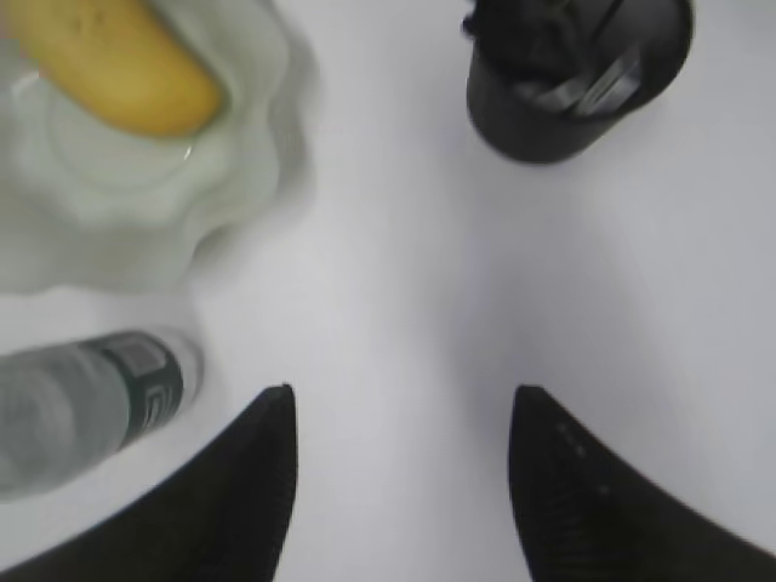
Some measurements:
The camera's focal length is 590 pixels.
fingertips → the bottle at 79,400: 16.8 cm.
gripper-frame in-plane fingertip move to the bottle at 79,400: 12.3 cm left, 5.5 cm down.
